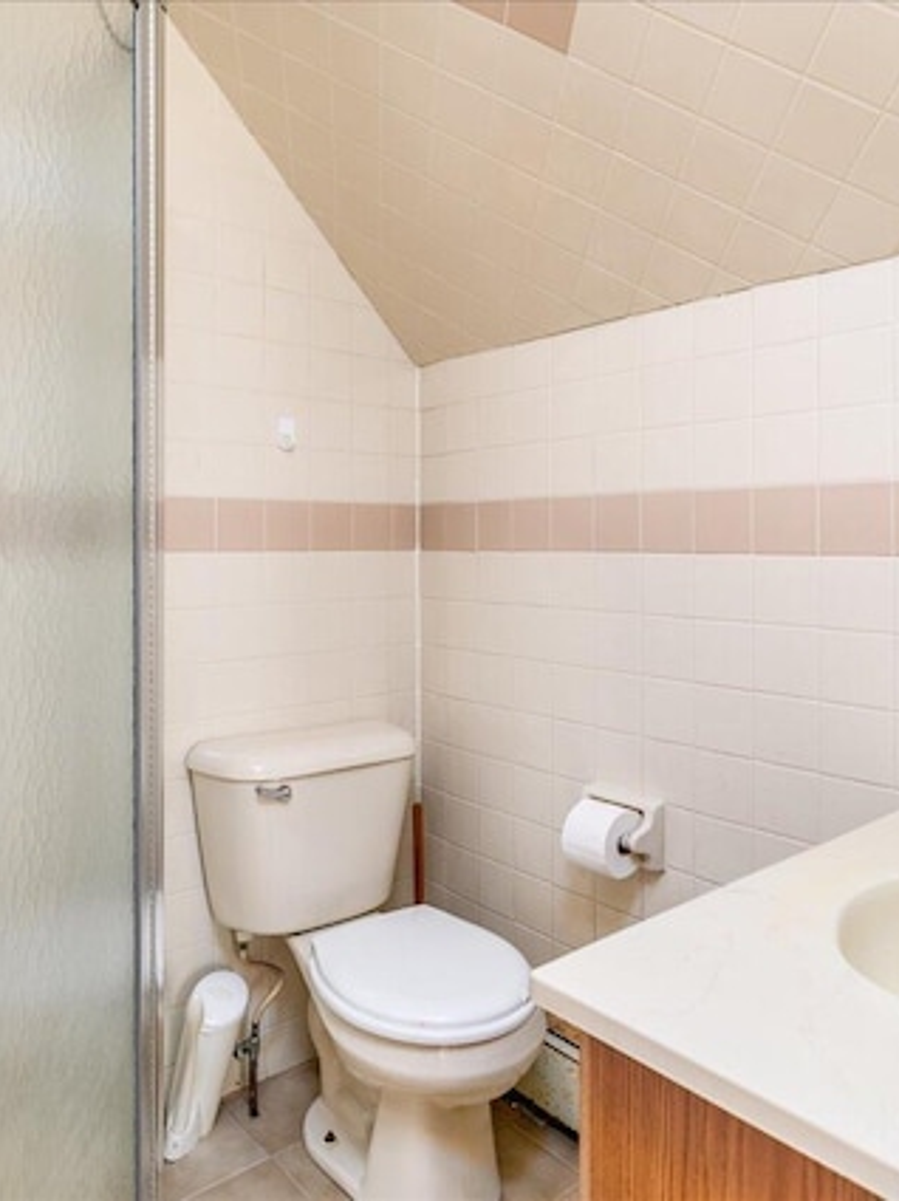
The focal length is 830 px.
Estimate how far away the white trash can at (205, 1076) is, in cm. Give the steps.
Opposite edges: (218, 968), (180, 1160)
Physical size ~ 38.9 cm
Apparent size = sqrt((218 - 180)**2 + (1160 - 968)**2) = 196 px
Distance from the camera = focal length * physical size / apparent size = 830 * 38.9 / 196 = 164.7 cm
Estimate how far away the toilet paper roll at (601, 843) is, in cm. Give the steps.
Opposite edges: (601, 798), (601, 876)
Physical size ~ 14.6 cm
Apparent size = 876 - 798 = 78 px
Distance from the camera = focal length * physical size / apparent size = 830 * 14.6 / 78 = 155.4 cm
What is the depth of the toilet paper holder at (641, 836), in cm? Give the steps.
Opposite edges: (600, 785), (661, 872)
Physical size ~ 20.3 cm
Apparent size = sqrt((661 - 600)**2 + (872 - 785)**2) = 106 px
Distance from the camera = focal length * physical size / apparent size = 830 * 20.3 / 106 = 159.0 cm
